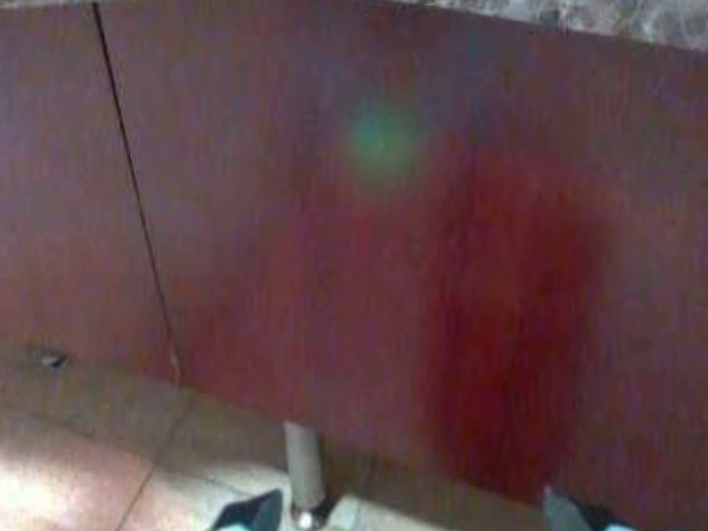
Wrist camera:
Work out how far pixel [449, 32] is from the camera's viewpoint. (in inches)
16.7 inches

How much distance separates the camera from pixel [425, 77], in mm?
446 millimetres

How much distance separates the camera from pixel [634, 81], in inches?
15.6 inches

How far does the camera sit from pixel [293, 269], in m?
0.574 metres

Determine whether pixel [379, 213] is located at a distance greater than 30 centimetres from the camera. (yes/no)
yes

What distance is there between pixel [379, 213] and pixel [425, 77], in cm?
10.1 centimetres

